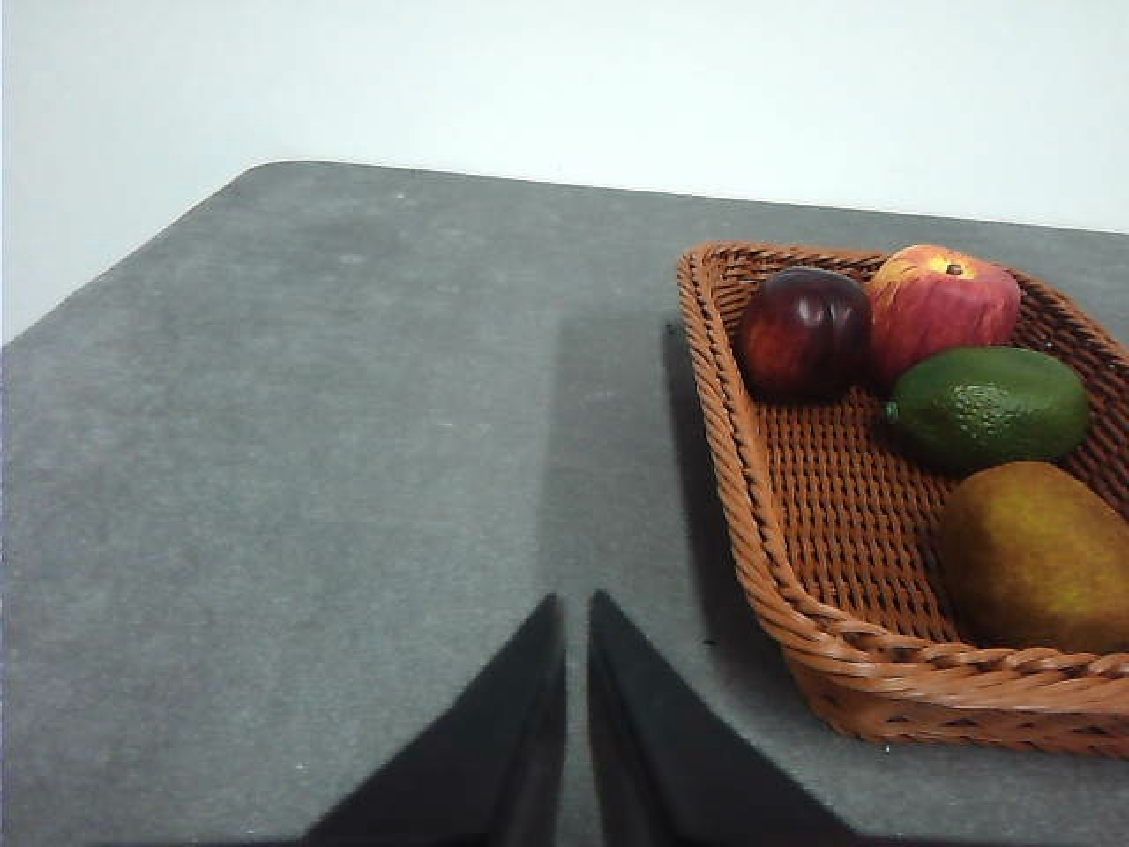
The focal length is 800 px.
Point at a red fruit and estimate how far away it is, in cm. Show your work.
Pixel: (805, 325)
Edges: (799, 398), (808, 269)
Size in pixels = √((808 − 799)² + (398 − 269)²) = 129 px
Physical size ≈ 6.0 cm
Distance from the camera = focal length × physical size / size in pixels = 800 × 6.0 / 129 = 37.2 cm
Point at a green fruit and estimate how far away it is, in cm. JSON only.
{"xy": [971, 410], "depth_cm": 32.7}
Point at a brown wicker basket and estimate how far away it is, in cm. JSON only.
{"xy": [829, 512], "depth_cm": 32.4}
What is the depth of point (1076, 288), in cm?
59.5
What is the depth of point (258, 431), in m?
0.35
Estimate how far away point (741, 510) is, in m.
0.24
